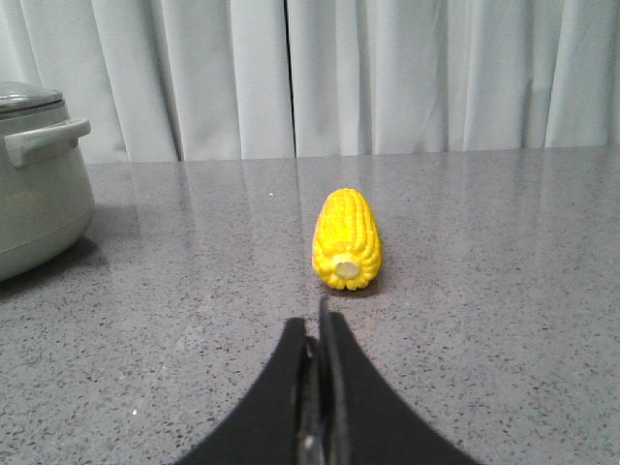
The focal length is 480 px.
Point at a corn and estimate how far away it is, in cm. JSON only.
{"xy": [348, 240], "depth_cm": 33.8}
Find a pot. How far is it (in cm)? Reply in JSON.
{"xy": [39, 185], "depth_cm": 38.7}
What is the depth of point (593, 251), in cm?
39.6
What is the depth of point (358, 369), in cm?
8.7
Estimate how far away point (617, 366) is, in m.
0.260
